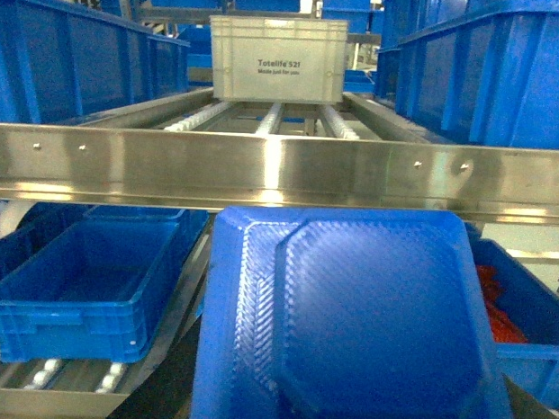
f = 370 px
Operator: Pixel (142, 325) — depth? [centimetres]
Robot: Around 80.7 cm.
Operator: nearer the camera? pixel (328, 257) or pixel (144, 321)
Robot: That would be pixel (328, 257).
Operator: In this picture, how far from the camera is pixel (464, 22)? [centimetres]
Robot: I'd say 45.8 cm.
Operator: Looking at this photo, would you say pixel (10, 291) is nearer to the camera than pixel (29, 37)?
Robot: No
